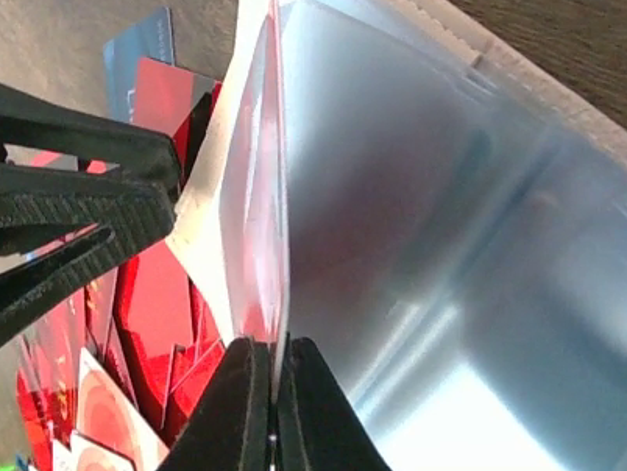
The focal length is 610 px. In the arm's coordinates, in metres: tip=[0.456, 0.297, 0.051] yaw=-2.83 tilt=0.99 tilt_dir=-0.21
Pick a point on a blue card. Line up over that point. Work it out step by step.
Blue card: pixel (148, 38)
Spot straight below the gripper: (396, 340)
Error right in the picture ≈ -0.109 m
Error up in the picture ≈ 0.072 m
Picture right, in the arm's axes = (cos(yaw), sin(yaw)) = (cos(-2.83), sin(-2.83)) = (-0.952, -0.307)
Picture up, in the arm's axes = (-sin(yaw), cos(yaw)) = (0.307, -0.952)
Move = error right · picture right + error up · picture up = -0.109 · (-0.952, -0.307) + 0.072 · (0.307, -0.952) = (0.126, -0.035) m
Target = tip + move = (0.456, 0.297) + (0.126, -0.035) = (0.582, 0.262) m
Distance to move = √(0.126² + (-0.035)²) = 0.131 m
Lined up to begin with (within 0.02 m)? 0.131 ≥ 0.02, so no
